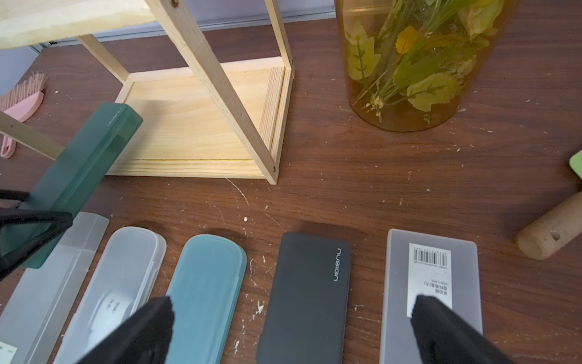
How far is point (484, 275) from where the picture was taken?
24.2 centimeters.
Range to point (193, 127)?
36.9 centimeters.
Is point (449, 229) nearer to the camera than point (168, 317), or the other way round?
Point (168, 317).
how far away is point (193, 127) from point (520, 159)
39.1 centimeters.
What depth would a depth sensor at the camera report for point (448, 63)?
22.4 centimeters.
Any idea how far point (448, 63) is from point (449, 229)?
14.4 centimeters.
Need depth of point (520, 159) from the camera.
27.4 centimeters.
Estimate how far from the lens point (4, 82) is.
58.7 centimeters.
